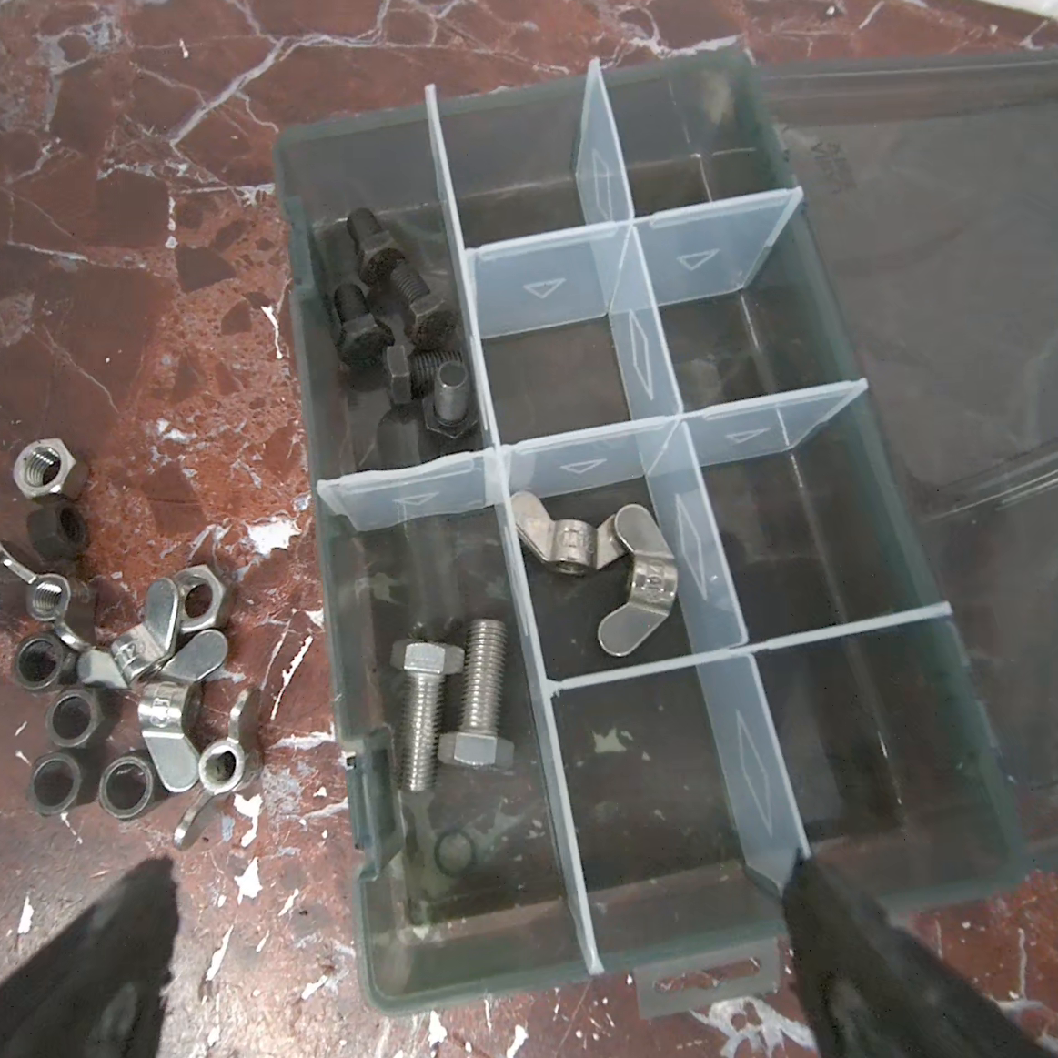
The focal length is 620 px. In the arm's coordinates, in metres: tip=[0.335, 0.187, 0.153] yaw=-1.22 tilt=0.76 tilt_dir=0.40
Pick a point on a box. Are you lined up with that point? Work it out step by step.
Box: pixel (987, 821)
Where the gripper would land if lowered vertically: (486, 796)
Offset right in the picture ≈ 0.155 m
Offset up in the picture ≈ -0.004 m
Picture right, in the arm's axes = (cos(yaw), sin(yaw)) = (cos(-1.22), sin(-1.22)) = (0.344, -0.939)
Picture up, in the arm's axes = (-sin(yaw), cos(yaw)) = (0.939, 0.344)
Move = offset right × picture right + offset up × picture up = 0.155 × (0.344, -0.939) + (-0.004) × (0.939, 0.344) = (0.050, -0.147) m
Goal = tip + move = (0.335, 0.187) + (0.050, -0.147) = (0.385, 0.040) m
Distance to move = √(0.050² + (-0.147)²) = 0.155 m
Lined up (within 0.02 m)? 0.155 ≥ 0.02, so no
